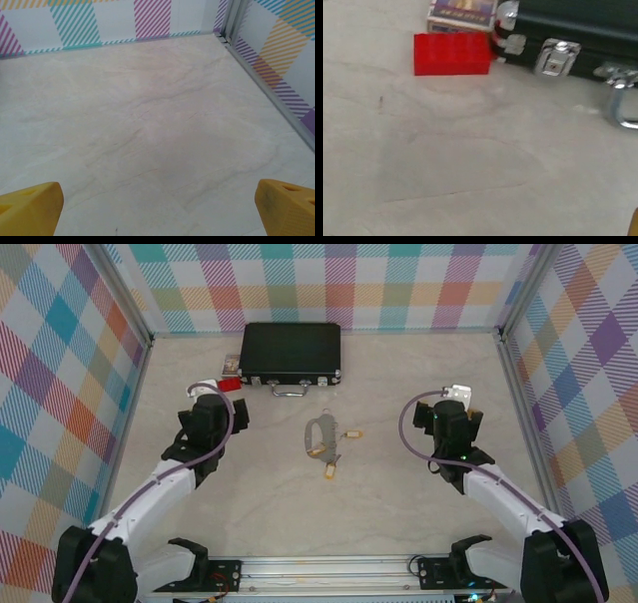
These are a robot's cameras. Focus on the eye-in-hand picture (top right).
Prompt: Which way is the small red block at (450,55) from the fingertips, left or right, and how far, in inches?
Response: 0.6 in right

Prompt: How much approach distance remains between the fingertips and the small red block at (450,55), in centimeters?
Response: ~22.6 cm

